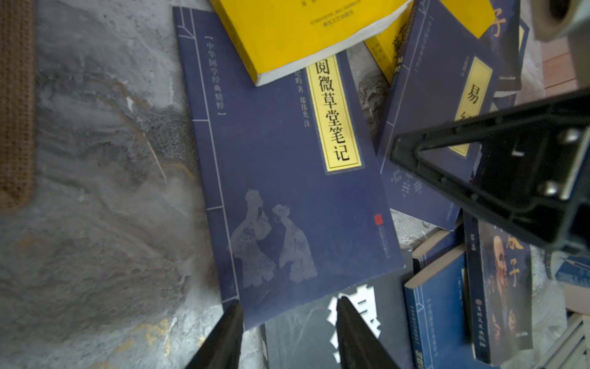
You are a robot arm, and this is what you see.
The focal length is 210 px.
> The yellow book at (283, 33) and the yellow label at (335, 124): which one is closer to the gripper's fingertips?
the yellow label
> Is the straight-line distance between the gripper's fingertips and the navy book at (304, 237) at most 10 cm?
yes
